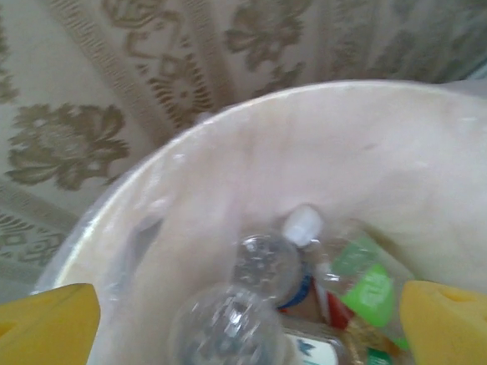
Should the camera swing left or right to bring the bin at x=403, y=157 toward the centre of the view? right
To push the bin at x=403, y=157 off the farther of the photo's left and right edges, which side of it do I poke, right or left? right
